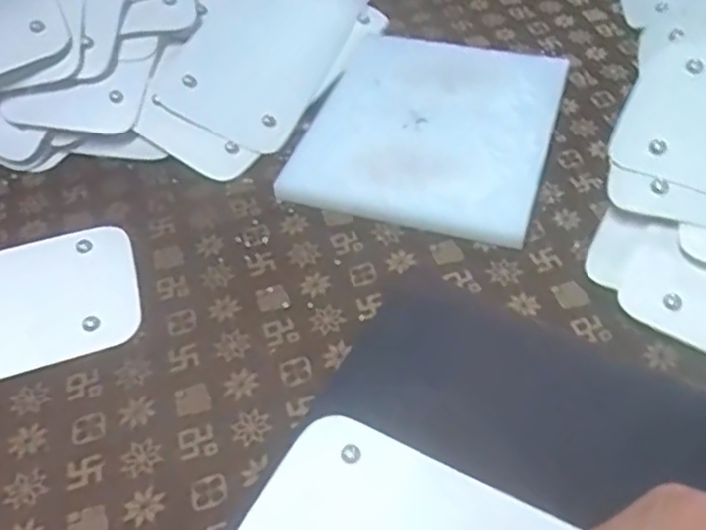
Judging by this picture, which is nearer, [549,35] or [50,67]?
[50,67]

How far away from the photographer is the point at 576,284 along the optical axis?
1.587ft

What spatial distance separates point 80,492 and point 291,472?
0.129 m

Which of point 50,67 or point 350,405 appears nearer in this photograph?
point 350,405

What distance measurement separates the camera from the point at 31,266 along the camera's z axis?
518 mm

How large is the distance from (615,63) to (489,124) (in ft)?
0.548

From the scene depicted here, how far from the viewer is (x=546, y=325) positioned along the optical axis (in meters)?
0.468

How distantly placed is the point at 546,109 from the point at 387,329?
26.7cm

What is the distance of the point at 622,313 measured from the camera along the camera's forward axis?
46.2 centimetres

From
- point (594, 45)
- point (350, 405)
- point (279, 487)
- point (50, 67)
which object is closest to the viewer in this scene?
point (279, 487)

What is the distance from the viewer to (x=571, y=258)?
0.502 m

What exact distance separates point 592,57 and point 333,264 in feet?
1.157

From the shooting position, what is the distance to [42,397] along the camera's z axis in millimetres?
447

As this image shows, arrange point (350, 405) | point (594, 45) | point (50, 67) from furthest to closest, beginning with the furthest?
point (594, 45)
point (50, 67)
point (350, 405)

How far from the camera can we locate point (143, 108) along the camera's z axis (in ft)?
1.925

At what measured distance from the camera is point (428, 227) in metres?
0.527

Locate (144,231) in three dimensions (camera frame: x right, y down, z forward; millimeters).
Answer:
(-168, -27, 547)

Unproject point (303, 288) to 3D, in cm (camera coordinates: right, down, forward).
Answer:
(-3.6, 1.7, 49.4)

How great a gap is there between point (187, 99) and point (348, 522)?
389mm

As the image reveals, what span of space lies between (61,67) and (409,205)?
1.049 ft

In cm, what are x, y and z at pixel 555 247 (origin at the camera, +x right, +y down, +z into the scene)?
(15.2, -1.3, 51.2)

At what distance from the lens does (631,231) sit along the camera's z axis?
19.04 inches

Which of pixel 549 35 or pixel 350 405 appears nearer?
pixel 350 405
